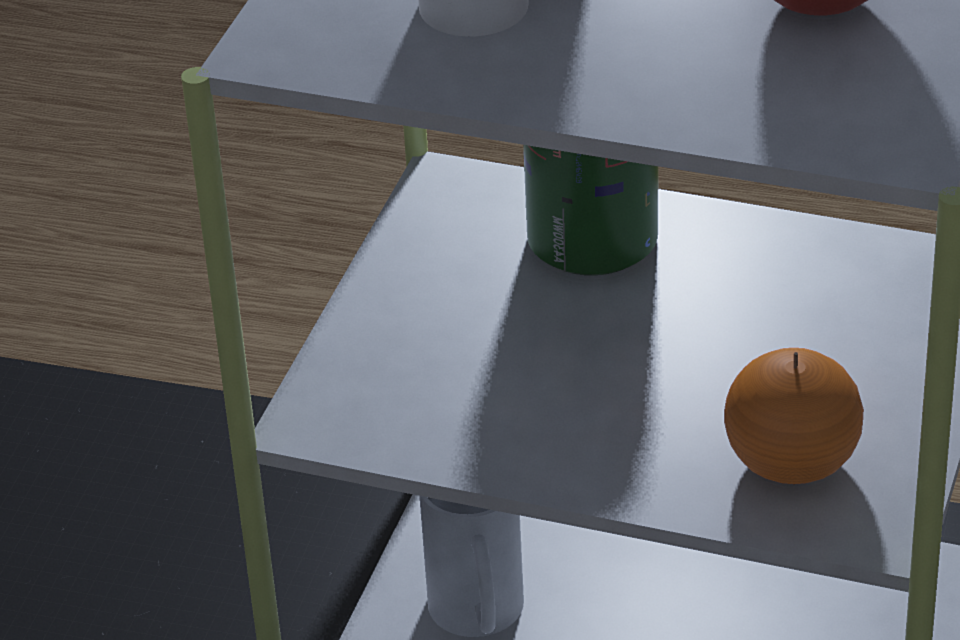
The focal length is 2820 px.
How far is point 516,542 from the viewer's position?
1.883 meters

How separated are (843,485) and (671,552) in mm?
358

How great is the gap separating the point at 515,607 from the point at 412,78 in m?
0.538

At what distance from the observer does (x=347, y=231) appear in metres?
3.441

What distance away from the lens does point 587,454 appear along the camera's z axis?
1.653 m

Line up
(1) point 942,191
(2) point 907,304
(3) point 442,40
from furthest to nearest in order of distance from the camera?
(2) point 907,304 > (3) point 442,40 > (1) point 942,191

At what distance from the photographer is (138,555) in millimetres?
2004

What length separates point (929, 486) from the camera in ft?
4.939

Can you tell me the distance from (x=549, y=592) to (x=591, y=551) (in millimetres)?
49

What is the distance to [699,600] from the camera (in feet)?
6.332

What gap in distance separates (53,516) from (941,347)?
81.7 centimetres

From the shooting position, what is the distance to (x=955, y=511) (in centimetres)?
200.2

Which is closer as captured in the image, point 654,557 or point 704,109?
point 704,109

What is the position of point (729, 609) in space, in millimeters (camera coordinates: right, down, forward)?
(170, 197, 1922)

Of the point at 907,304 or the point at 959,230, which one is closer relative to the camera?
the point at 959,230

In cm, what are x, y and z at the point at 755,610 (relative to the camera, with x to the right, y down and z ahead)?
(18.8, 19.8, 192.0)

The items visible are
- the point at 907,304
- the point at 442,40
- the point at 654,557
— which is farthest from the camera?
the point at 654,557

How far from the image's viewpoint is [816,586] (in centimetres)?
193.5

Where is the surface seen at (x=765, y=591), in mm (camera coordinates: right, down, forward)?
(196, 186, 1934)

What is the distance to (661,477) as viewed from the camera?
163.5cm

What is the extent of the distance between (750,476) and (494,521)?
26.6cm

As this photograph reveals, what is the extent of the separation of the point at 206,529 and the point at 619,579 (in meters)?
0.303
